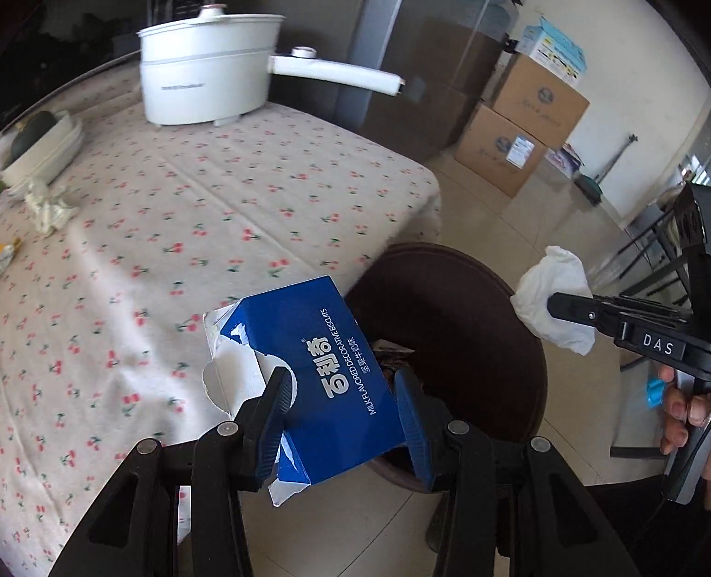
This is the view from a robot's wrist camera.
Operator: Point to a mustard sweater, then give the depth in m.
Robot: not in view
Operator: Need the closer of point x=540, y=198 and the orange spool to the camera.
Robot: no orange spool in this image
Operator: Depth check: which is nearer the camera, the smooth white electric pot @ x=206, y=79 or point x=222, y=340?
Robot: point x=222, y=340
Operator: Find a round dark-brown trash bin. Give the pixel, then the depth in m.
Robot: x=469, y=314, 0.367 metres
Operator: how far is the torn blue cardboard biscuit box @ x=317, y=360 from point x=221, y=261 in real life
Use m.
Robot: 0.129 metres
